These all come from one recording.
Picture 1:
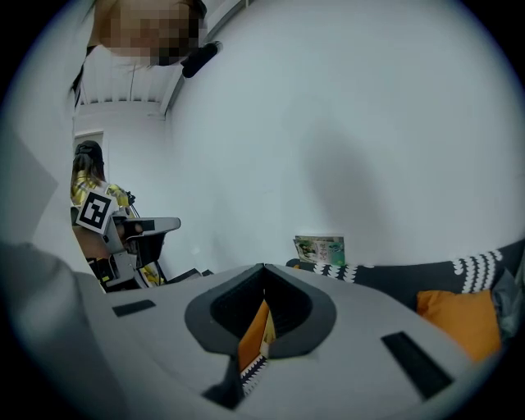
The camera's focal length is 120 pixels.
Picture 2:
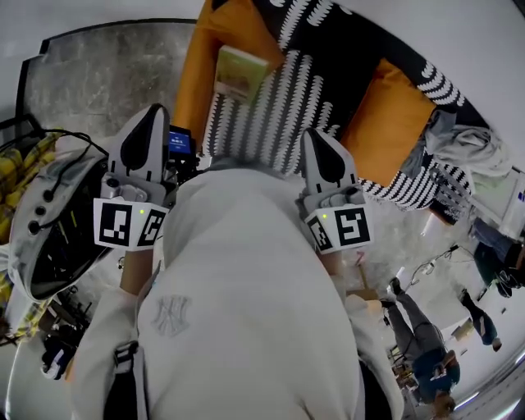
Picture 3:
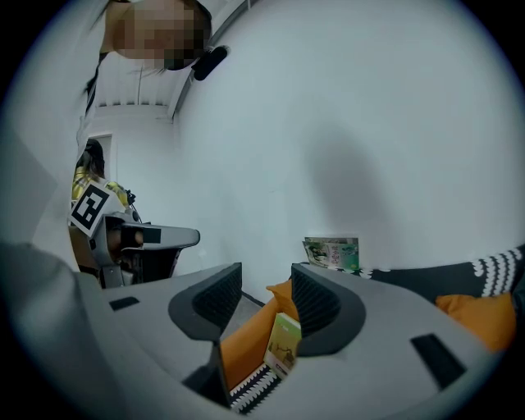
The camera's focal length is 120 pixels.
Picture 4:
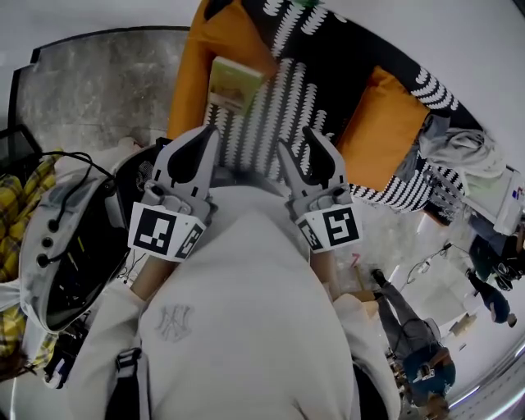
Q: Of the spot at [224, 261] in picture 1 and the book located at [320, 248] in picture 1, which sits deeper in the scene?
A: the spot at [224, 261] in picture 1
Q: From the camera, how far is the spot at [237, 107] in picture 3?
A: 654 millimetres
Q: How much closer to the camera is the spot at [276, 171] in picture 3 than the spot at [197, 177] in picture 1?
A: 551 millimetres
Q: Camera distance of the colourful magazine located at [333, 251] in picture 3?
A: 418 millimetres
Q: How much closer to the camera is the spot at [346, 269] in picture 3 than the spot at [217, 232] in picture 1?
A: 670 millimetres
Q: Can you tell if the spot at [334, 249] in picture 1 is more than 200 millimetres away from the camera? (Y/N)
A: Y
